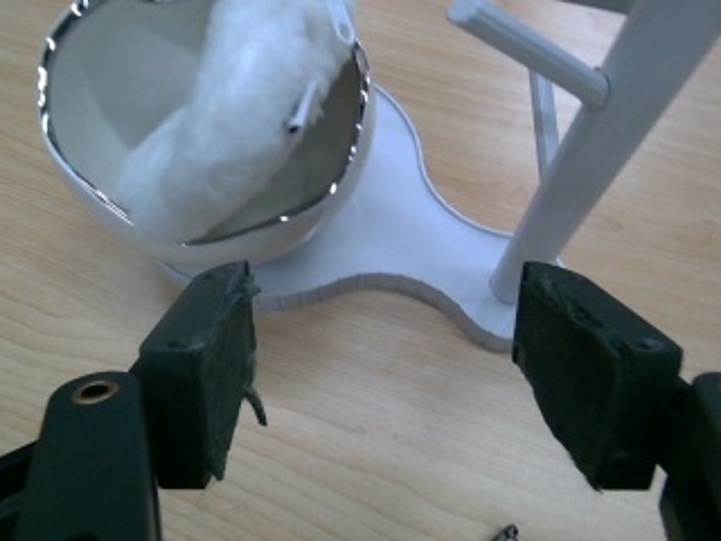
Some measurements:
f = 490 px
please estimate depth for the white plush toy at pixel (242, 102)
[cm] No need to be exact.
14cm.
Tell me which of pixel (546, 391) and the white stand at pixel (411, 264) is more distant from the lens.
The white stand at pixel (411, 264).
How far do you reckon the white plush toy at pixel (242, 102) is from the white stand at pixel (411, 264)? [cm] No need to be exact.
13cm.
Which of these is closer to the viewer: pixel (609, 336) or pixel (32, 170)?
Pixel (609, 336).
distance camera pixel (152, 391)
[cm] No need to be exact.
7cm.
